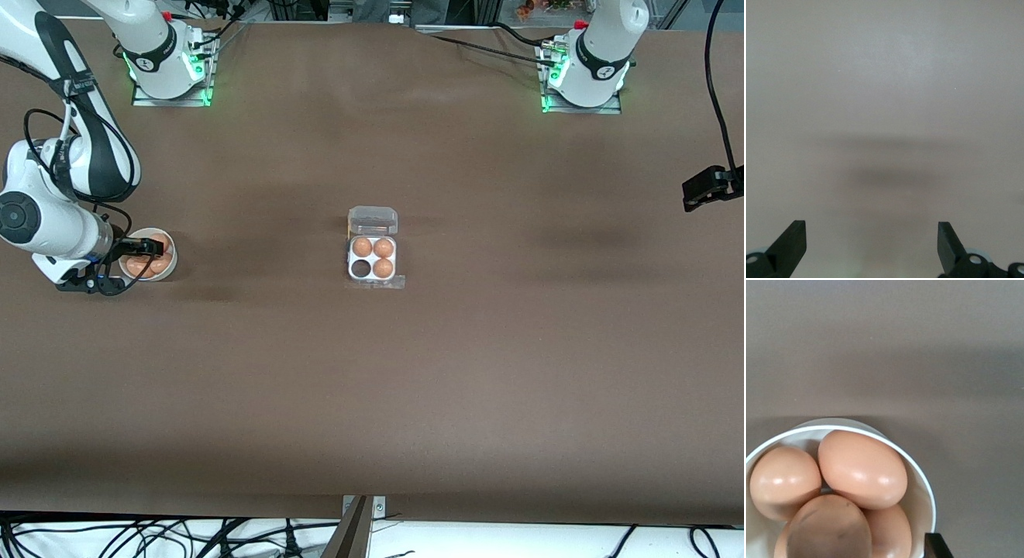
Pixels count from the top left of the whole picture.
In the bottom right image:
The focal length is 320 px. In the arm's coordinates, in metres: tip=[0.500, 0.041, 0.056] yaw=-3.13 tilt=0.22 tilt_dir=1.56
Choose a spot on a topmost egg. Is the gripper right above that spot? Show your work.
Topmost egg: at (827, 544)
Where the gripper would land: (833, 539)
Offset right in the image: about -0.002 m
Offset up in the image: about 0.012 m
Image right, in the arm's axes = (cos(yaw), sin(yaw)) = (cos(-3.13), sin(-3.13)) = (-1.000, -0.012)
Image up, in the arm's axes = (-sin(yaw), cos(yaw)) = (0.012, -1.000)
Move = offset right * image right + offset up * image up = -0.002 * (-1.000, -0.012) + 0.012 * (0.012, -1.000) = (0.002, -0.012) m
Target = tip + move = (0.500, 0.041) + (0.002, -0.012) = (0.502, 0.029) m
Length of the move = sqrt(0.002^2 + (-0.012)^2) = 0.012 m
Lined up (within 0.02 m)? 0.012 < 0.02, so yes
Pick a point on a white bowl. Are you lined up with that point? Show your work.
White bowl: at (754, 529)
Where the gripper would land: (833, 539)
Offset right in the image: about -0.051 m
Offset up in the image: about -0.017 m, after correcting for the viewing angle (in raw pixels, the point is above the landing spot)
Image right, in the arm's axes = (cos(yaw), sin(yaw)) = (cos(-3.13), sin(-3.13)) = (-1.000, -0.012)
Image up, in the arm's axes = (-sin(yaw), cos(yaw)) = (0.012, -1.000)
Move = offset right * image right + offset up * image up = -0.051 * (-1.000, -0.012) + (-0.017) * (0.012, -1.000) = (0.051, 0.018) m
Target = tip + move = (0.500, 0.041) + (0.051, 0.018) = (0.551, 0.059) m
Length of the move = sqrt(0.051^2 + 0.018^2) = 0.054 m
Lined up (within 0.02 m)? 0.054 >= 0.02, so no
